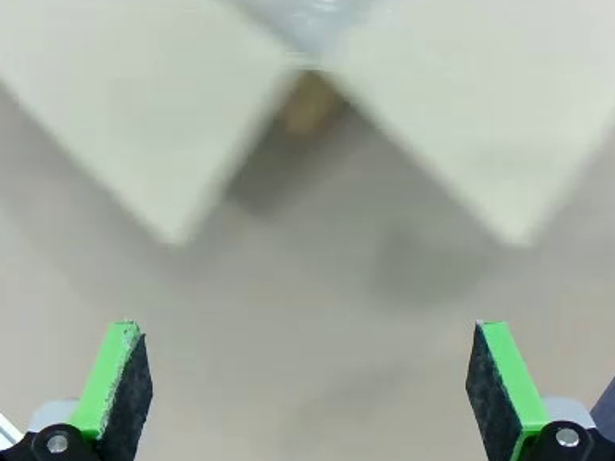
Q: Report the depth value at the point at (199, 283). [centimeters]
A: That's 40.7 cm.
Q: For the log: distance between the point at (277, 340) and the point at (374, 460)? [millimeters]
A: About 120 mm apart.
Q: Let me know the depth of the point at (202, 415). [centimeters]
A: Roughly 40.3 cm.
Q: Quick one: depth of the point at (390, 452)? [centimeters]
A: Maybe 41.7 cm.
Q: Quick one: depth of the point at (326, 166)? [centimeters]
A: 42.0 cm.
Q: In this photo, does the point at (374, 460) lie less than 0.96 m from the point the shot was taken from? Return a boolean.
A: True
